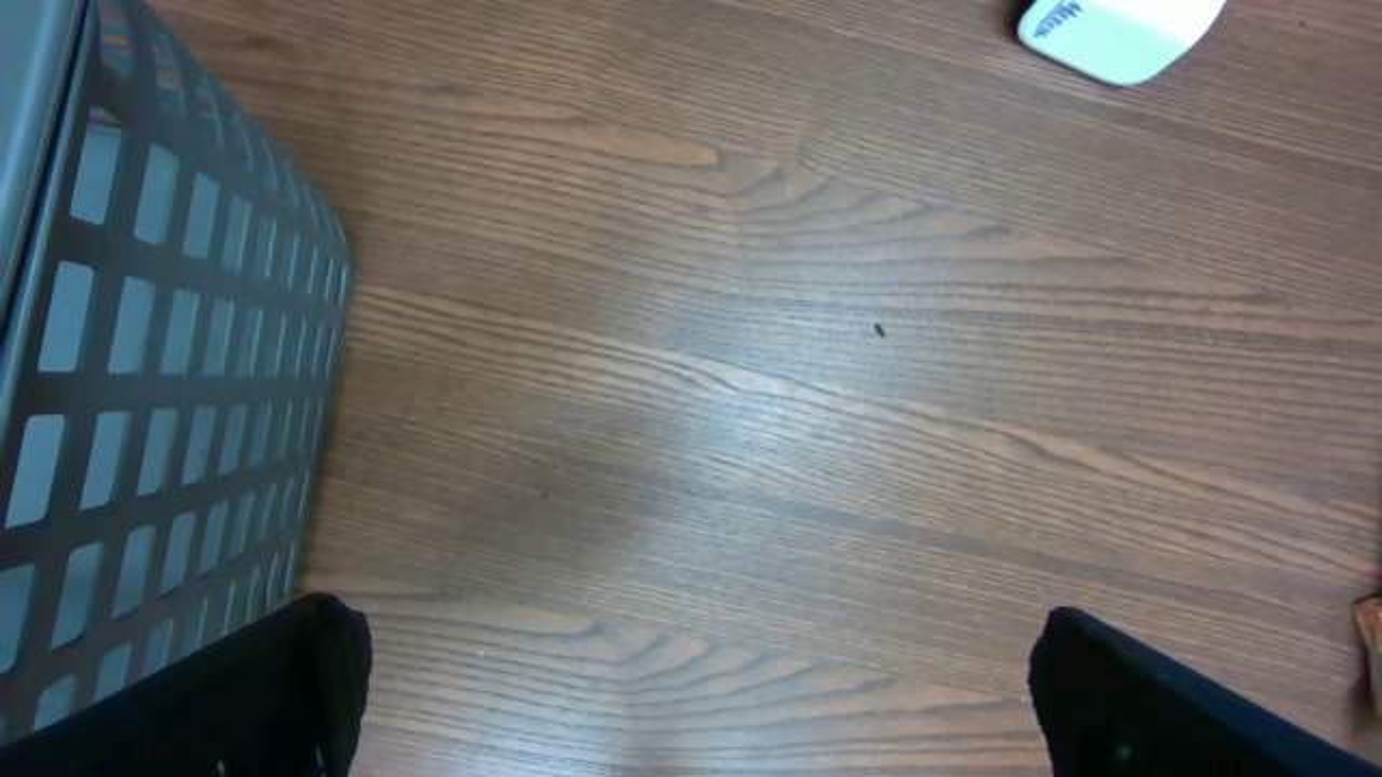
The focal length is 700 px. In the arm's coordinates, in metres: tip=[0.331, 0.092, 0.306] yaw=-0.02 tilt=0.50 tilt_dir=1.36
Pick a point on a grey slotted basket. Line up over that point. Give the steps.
Grey slotted basket: pixel (180, 273)
Where the gripper would land: (636, 466)
Gap right in the image ≈ -0.143 m
Gap up in the image ≈ 0.071 m
Image right, in the arm's axes = (cos(yaw), sin(yaw)) = (cos(-0.02), sin(-0.02)) = (1.000, -0.020)
Image up, in the arm's axes = (-sin(yaw), cos(yaw)) = (0.020, 1.000)
Move = gap right × image right + gap up × image up = -0.143 × (1.000, -0.020) + 0.071 × (0.020, 1.000) = (-0.142, 0.074) m
Target = tip + move = (0.331, 0.092) + (-0.142, 0.074) = (0.189, 0.166) m
Distance to move = √((-0.142)² + 0.074²) = 0.160 m
Lined up before the move (within 0.02 m)? 0.160 ≥ 0.02, so no
